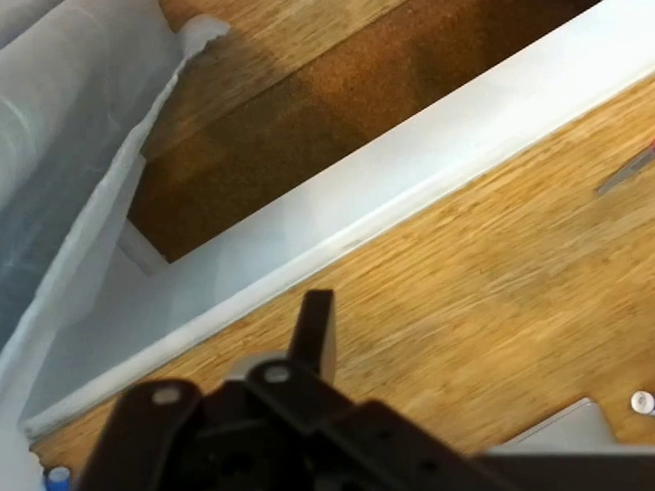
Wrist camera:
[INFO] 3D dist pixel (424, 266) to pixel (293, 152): 31.5 inches
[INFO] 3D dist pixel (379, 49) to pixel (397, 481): 47.3 inches
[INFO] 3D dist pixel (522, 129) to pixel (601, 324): 8.9 inches
